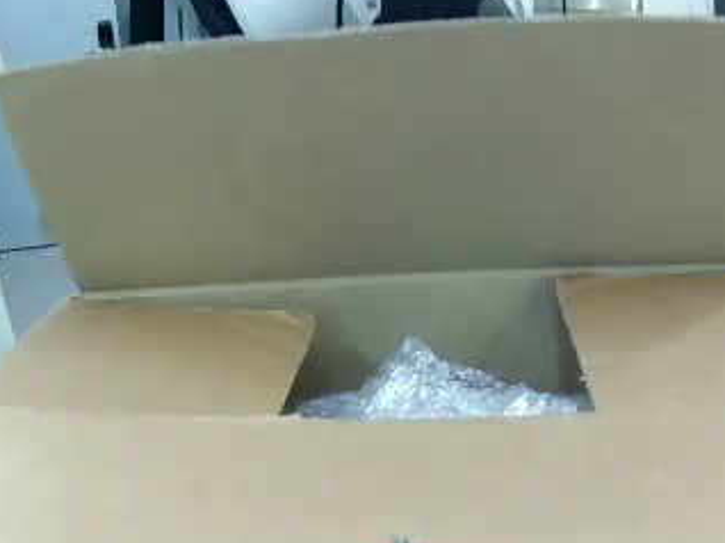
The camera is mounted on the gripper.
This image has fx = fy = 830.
Q: how far apart the spot at pixel column 58, row 33 and the spot at pixel column 67, row 35
Measure in mm. Answer in JSON.
A: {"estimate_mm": 41}
Q: Is the spot at pixel column 58, row 33 nearer to the camera than the spot at pixel column 306, row 498, or the other way round? Answer in JSON.
A: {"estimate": "spot at pixel column 306, row 498"}
Q: I'd like to know the distance between the spot at pixel column 28, row 519 and the spot at pixel column 306, row 498. Measure in mm. Answer in JSON.
A: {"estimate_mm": 72}
Q: the depth at the spot at pixel column 669, row 528, in mm? Answer in JSON.
A: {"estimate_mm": 174}
Q: Guess how far the spot at pixel column 311, row 462 is from the lens. Measure in mm. Answer in JSON.
A: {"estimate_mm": 211}
Q: Is the spot at pixel column 67, row 35 further away from the camera than the spot at pixel column 126, row 507? Answer in JSON.
A: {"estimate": true}
